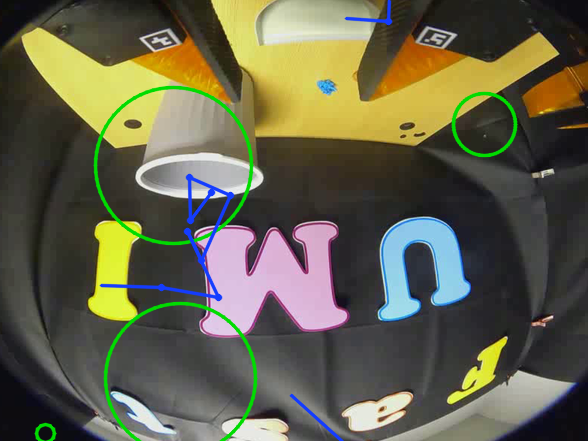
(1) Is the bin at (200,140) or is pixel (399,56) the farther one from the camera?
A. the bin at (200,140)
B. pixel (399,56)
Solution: A
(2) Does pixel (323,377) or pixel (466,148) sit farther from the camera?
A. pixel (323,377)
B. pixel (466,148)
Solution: B
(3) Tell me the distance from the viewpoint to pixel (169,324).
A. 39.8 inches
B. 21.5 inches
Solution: B
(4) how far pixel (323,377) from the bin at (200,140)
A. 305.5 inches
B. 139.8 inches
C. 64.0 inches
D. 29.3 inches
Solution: D
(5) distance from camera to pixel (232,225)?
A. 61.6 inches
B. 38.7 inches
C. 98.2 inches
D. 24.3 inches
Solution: D
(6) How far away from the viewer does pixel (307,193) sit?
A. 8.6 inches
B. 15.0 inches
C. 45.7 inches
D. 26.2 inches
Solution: D
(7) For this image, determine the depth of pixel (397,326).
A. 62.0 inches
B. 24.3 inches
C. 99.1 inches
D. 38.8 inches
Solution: B
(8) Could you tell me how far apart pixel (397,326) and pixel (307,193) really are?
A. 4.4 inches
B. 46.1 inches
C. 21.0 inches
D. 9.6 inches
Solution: C
